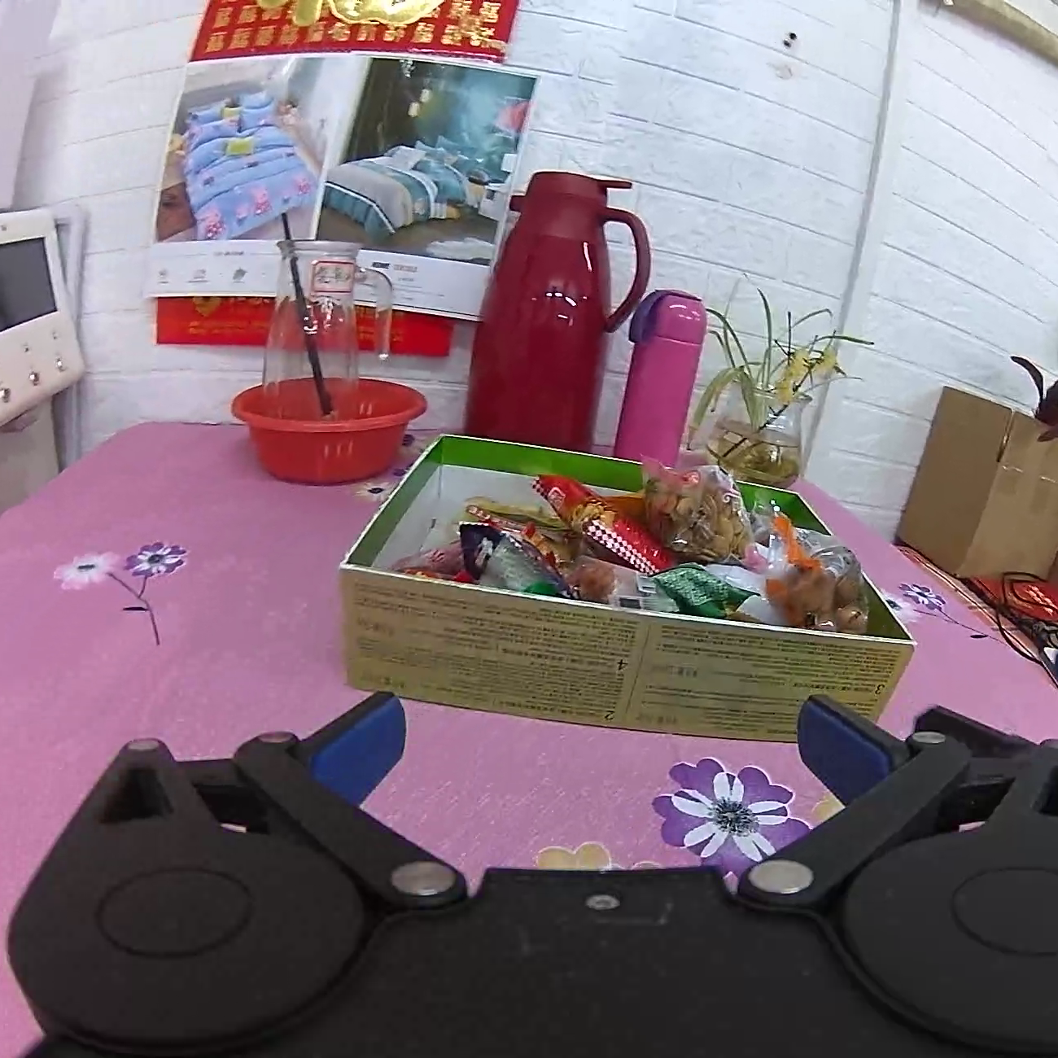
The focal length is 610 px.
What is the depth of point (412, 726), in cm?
26.4
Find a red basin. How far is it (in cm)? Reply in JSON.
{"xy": [327, 430], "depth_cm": 43.5}
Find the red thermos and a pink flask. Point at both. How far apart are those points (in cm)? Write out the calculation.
Red thermos: pixel (548, 309), depth ≈ 52.2 cm
Pink flask: pixel (657, 375), depth ≈ 52.9 cm
Gap across the image ≈ 11.8 cm
Depth gap = 52.9 − 52.2 = 0.7 cm
Straight-line distance = √(gap across the image² + depth gap²) = √(11.8² + 0.7²) = 11.8 cm
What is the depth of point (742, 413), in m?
0.619
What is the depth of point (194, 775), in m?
0.077
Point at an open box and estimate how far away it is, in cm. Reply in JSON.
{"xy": [505, 651], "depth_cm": 26.5}
